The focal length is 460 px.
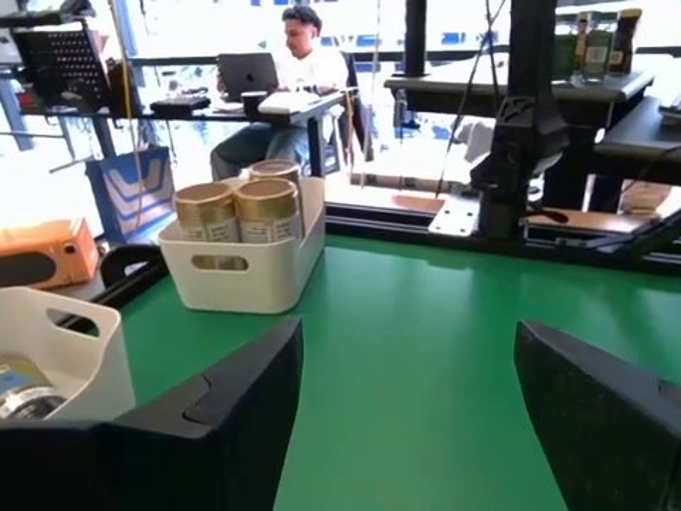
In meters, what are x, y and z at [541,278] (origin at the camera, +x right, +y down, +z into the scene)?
(0.220, 0.025, 0.493)

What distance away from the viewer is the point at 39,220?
252.3cm

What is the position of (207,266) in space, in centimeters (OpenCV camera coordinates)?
(-12.8, 1.0, 44.8)

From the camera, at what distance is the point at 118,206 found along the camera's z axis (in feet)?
8.853

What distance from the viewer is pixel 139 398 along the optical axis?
37.0cm

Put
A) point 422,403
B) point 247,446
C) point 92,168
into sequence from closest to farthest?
point 247,446 → point 422,403 → point 92,168

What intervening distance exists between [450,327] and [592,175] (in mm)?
530

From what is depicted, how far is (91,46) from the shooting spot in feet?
6.737

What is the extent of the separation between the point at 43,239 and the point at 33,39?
929 mm

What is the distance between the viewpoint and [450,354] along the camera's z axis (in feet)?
1.294

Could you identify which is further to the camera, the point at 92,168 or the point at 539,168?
the point at 92,168

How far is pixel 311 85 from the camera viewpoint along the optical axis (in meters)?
2.364

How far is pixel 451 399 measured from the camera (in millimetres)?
349

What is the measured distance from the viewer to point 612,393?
68mm

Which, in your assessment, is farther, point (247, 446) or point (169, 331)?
point (169, 331)

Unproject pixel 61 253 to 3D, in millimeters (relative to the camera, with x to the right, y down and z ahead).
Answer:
(-1361, -11, 2276)

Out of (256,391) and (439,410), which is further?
(439,410)

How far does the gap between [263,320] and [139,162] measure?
265.8 centimetres

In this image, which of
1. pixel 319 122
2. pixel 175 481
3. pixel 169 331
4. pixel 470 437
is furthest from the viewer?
pixel 319 122

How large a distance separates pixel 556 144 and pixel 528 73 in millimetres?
80

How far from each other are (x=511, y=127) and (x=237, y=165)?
2152mm

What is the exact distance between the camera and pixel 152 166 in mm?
2858

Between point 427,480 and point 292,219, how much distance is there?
0.264 metres
